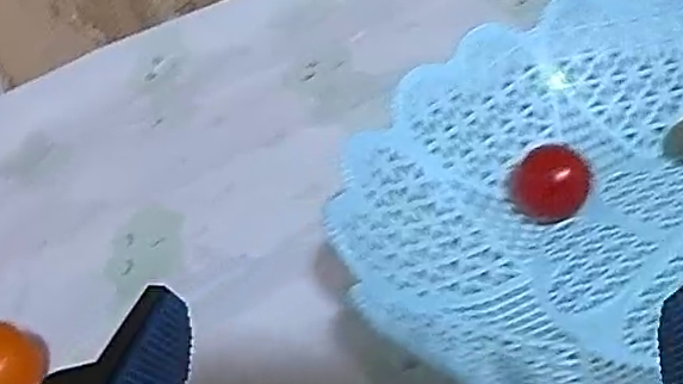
Is the red tomato at (547, 181) narrow enough to fit between gripper fingers that open to 7 cm?
[a] No [b] Yes
[b]

Which way must the red tomato at (547, 181) move to be centred horizontally in the photo, right or left?
[a] left [b] right
[a]

